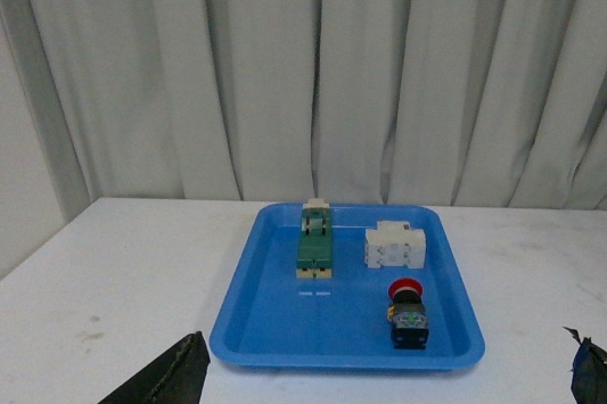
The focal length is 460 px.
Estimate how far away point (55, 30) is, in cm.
61.0
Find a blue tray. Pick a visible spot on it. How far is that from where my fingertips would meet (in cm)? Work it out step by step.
Where the fingertips would meet: pixel (382, 338), depth ≈ 10.2 cm
Blue tray: pixel (280, 320), depth ≈ 50.5 cm
Ahead = object depth - fingertip depth = 50.5 - 10.2 = 40.3 cm
Right of the fingertips ≈ -7.7 cm
Down from the fingertips ≈ 6.5 cm
Distance = √(ahead² + right² + down²) = √(40.3² + (-7.7)² + 6.5²) = 41.5 cm
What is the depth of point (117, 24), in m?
0.603
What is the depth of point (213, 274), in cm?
58.0
